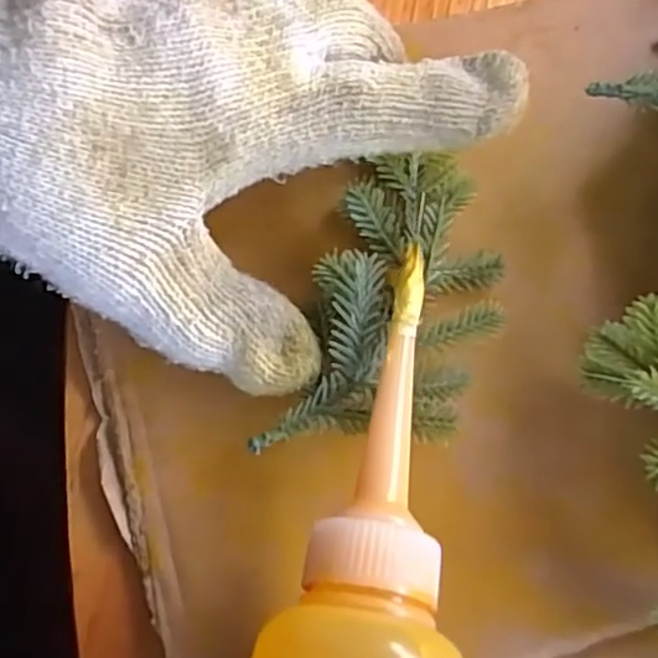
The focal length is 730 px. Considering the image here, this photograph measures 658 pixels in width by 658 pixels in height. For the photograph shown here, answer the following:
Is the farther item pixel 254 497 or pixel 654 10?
pixel 654 10

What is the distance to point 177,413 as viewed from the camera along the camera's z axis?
0.690 ft

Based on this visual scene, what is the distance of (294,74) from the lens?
187 mm

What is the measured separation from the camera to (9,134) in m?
0.166

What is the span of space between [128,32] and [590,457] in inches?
6.63

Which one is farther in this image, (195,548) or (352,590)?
(195,548)

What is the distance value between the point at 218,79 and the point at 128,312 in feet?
0.206

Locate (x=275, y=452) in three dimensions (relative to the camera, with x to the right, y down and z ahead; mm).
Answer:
(-15, 34, 205)

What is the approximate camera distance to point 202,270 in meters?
0.190

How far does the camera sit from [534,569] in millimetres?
200

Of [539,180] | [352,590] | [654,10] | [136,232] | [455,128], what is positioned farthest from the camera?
[654,10]

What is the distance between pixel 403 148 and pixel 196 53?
0.061 m

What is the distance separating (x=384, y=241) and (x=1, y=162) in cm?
10.5

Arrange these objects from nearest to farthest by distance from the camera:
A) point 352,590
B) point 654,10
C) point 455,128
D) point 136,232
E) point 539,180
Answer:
1. point 352,590
2. point 136,232
3. point 455,128
4. point 539,180
5. point 654,10

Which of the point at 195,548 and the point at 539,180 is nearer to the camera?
the point at 195,548

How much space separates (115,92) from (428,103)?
8.1cm

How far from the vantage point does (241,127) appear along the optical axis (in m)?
0.181

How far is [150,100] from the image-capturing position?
172 millimetres

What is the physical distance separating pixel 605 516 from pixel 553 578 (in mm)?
23

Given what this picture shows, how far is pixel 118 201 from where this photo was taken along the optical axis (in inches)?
6.94

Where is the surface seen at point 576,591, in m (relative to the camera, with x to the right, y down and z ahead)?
(0.065, 0.069, 0.198)

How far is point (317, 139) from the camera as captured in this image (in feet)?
0.622

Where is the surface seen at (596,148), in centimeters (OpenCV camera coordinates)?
(9.1, -6.2, 25.0)
